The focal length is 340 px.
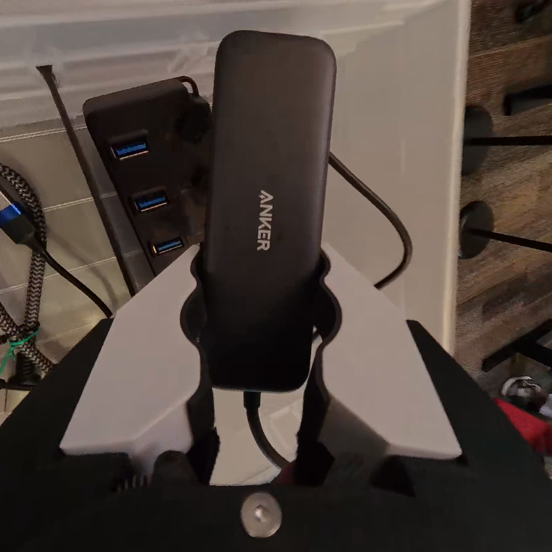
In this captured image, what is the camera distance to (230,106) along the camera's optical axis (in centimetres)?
10.9

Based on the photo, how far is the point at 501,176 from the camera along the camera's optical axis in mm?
1486

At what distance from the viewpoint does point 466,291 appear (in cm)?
163.1

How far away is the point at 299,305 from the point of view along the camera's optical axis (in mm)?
119

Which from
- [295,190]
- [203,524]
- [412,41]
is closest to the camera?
[203,524]

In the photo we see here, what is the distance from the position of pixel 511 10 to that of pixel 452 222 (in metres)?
1.57

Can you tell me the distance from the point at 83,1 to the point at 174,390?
0.301 ft

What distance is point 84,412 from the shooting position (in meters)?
0.07

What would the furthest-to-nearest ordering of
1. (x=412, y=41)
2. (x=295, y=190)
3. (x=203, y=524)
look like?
1. (x=412, y=41)
2. (x=295, y=190)
3. (x=203, y=524)

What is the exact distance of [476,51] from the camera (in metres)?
1.22

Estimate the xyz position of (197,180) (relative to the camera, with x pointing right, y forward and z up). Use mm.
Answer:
(-35, 151, 42)

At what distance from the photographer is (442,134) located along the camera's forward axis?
0.484ft

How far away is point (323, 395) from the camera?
0.07 m

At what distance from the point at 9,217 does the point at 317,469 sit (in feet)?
0.59

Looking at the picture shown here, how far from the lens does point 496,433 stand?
6.7cm

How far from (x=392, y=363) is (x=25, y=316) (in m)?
0.18

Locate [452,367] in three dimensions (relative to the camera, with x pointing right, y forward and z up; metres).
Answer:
(0.040, 0.081, -0.021)

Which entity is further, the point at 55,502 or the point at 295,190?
the point at 295,190

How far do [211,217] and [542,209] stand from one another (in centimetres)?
205.9

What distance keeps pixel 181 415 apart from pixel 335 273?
0.217 feet

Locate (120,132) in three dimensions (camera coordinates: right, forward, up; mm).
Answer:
(-60, 129, 55)

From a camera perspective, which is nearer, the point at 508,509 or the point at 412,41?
the point at 508,509
